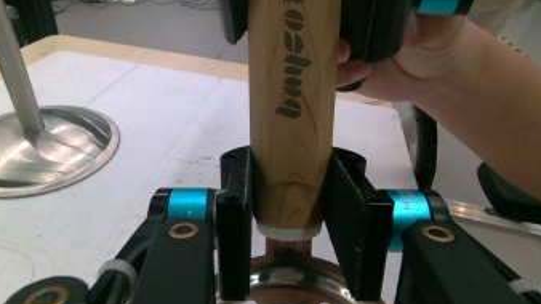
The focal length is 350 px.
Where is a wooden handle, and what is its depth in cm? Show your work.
Pixel: (296, 63)
Endpoints: (250, 104), (333, 104)
Size in the image = 333 - 250 = 83 px
Actual size ≈ 2.0 cm
Distance = focal length · actual size / size in the image = 350 · 2.0 / 83 = 8.4 cm
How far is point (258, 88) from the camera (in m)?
0.083
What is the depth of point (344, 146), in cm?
38.9
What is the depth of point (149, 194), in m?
0.300
